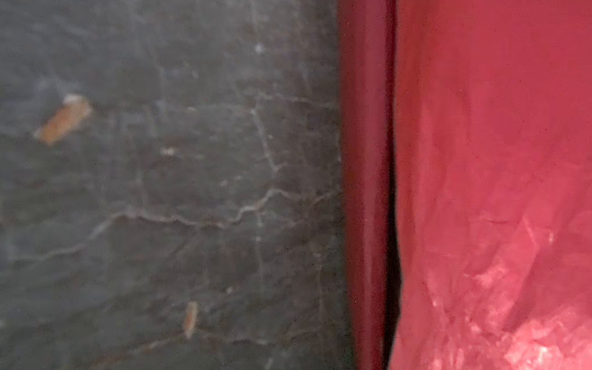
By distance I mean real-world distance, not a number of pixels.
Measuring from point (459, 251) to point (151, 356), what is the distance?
0.248ft

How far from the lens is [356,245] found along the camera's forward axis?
9.3 cm

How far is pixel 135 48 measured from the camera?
0.075 meters

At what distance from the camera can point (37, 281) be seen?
73 mm

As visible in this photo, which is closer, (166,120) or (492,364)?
(166,120)

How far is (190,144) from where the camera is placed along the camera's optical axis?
0.260 ft

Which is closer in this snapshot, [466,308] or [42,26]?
[42,26]

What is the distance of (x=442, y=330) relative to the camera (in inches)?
4.03

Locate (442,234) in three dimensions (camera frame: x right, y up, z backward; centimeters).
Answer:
(4.0, -1.3, -9.9)

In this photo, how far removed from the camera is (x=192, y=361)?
0.268ft

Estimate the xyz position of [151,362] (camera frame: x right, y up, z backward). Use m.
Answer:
(-0.026, -0.031, -0.079)

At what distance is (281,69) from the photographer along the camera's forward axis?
3.32 inches

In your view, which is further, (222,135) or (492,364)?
(492,364)

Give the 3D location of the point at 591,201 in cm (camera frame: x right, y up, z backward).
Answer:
(8.8, -0.5, -10.0)

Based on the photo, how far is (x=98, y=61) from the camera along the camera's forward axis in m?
0.074

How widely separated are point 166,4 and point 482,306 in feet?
0.337

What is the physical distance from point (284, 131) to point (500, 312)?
0.259 feet

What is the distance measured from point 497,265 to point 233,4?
91mm

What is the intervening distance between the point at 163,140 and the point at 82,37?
0.019 m

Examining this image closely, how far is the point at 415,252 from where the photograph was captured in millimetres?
99

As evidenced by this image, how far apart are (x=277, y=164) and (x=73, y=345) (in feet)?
0.152
